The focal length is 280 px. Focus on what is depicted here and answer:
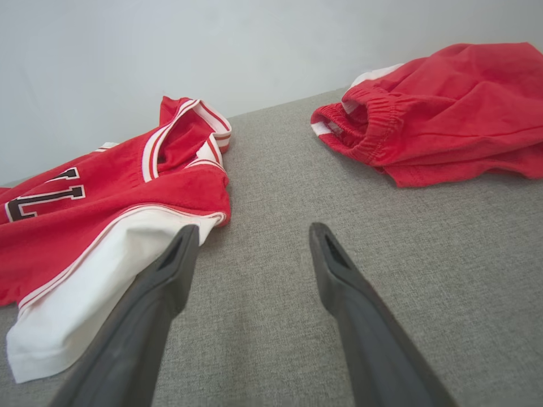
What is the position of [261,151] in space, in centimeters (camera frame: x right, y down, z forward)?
(-1.1, -5.3, 28.0)

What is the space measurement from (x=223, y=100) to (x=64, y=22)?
0.291 meters

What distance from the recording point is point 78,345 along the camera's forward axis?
151 millimetres

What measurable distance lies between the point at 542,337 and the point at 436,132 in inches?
4.75

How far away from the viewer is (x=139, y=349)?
6.2 centimetres

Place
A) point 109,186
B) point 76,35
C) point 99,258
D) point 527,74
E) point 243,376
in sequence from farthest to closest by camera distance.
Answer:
point 76,35 > point 109,186 > point 527,74 > point 99,258 > point 243,376

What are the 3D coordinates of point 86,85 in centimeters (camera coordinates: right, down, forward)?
(-34.3, -22.0, 49.3)

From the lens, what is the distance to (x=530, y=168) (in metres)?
0.175

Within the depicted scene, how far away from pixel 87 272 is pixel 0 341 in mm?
90

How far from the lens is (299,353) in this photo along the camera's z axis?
0.139m

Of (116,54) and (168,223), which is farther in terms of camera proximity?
(116,54)

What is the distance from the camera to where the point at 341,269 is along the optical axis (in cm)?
8.5

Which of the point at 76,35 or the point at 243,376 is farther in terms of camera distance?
the point at 76,35

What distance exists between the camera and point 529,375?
0.116 m

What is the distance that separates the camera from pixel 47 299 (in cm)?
15.9

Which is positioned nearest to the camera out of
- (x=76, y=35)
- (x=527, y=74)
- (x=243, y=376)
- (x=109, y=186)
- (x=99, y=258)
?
(x=243, y=376)

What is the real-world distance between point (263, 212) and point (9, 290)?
0.635 ft

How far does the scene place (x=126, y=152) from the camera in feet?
0.882

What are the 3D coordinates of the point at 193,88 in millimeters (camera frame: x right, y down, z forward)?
(-150, -219, 522)

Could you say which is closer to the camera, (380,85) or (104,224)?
(104,224)

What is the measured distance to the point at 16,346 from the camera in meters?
0.148

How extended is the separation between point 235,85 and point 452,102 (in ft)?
1.394

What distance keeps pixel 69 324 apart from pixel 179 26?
0.486 meters
